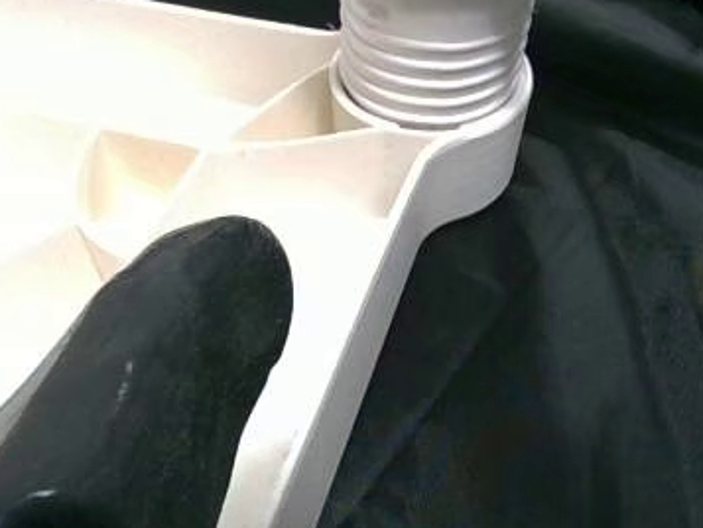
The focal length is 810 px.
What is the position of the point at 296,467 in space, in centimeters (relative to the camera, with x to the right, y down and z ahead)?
(-0.9, 3.5, 14.4)

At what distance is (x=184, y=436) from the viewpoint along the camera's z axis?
6.9 centimetres

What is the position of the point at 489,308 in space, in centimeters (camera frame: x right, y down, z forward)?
(3.7, 1.2, 21.4)

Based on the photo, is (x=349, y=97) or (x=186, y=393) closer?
(x=186, y=393)

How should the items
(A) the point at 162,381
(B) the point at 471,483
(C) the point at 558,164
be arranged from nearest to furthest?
(A) the point at 162,381 < (B) the point at 471,483 < (C) the point at 558,164

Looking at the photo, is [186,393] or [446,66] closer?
[186,393]

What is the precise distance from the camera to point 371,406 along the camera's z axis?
197 millimetres

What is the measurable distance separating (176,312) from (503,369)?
14.0 centimetres

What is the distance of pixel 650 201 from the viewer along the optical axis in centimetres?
23.4

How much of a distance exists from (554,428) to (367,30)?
106mm

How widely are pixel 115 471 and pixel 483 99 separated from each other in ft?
0.508

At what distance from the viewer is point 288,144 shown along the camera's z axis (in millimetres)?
197

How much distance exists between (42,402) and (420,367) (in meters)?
0.145

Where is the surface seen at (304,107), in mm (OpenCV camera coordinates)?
(-13, -43, 218)

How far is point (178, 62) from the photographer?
0.775 feet

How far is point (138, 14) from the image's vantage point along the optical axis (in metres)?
0.230

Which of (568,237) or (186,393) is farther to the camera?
(568,237)

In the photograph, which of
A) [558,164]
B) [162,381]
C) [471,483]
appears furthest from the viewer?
[558,164]

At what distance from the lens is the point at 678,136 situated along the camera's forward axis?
248 mm

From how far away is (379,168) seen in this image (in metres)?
0.199

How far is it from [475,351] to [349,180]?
0.178 feet

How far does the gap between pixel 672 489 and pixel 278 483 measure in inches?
3.70

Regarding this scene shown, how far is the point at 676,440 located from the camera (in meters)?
0.186
